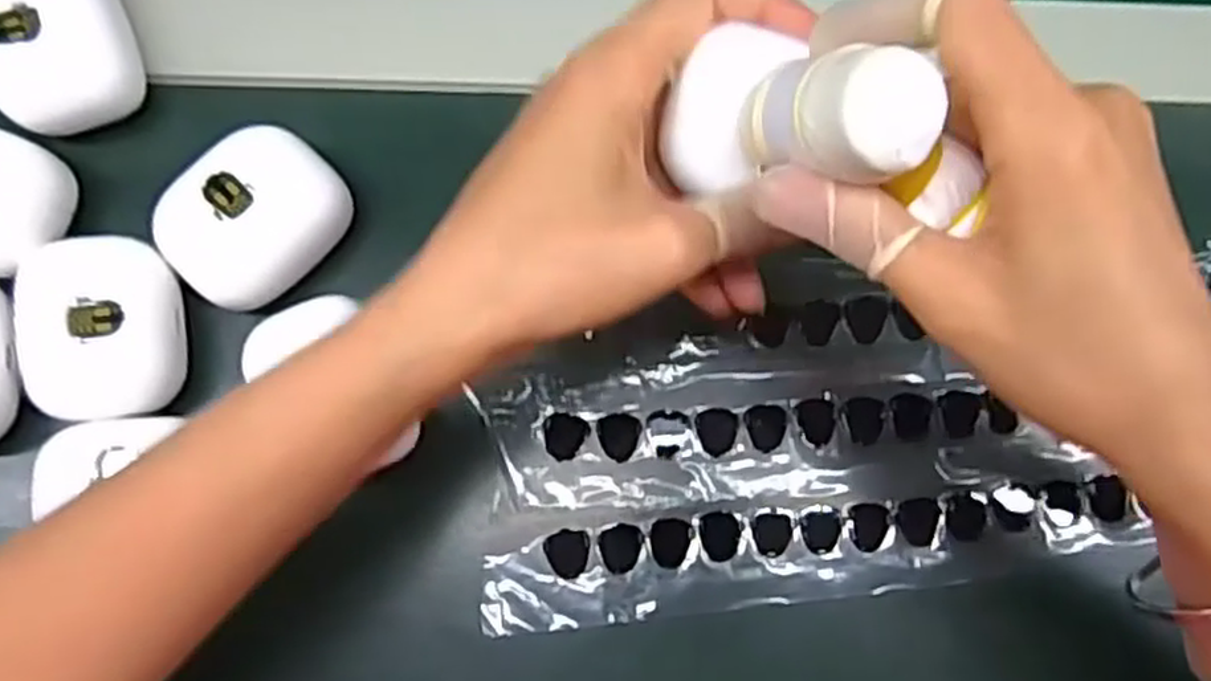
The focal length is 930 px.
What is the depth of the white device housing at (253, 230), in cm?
31.4
